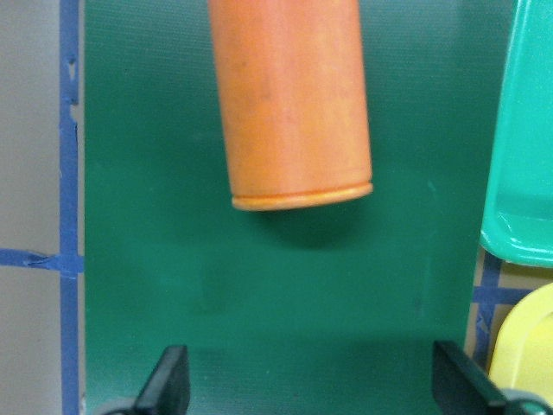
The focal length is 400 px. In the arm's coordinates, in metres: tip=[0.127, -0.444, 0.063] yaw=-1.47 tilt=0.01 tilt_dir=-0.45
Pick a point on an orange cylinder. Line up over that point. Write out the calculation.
Orange cylinder: pixel (290, 75)
Going straight down, the gripper lands at: (307, 352)
Offset right in the picture ≈ -0.006 m
Offset up in the picture ≈ 0.099 m
Picture right, in the arm's axes = (cos(yaw), sin(yaw)) = (cos(-1.47), sin(-1.47)) = (0.101, -0.995)
Picture up, in the arm's axes = (-sin(yaw), cos(yaw)) = (0.995, 0.101)
Move = offset right × picture right + offset up × picture up = -0.006 × (0.101, -0.995) + 0.099 × (0.995, 0.101) = (0.098, 0.016) m
Target = tip + move = (0.127, -0.444) + (0.098, 0.016) = (0.225, -0.428) m
Length of the move = √(0.098² + 0.016²) = 0.099 m
Already lined up (within 0.02 m)? 0.099 ≥ 0.02, so no
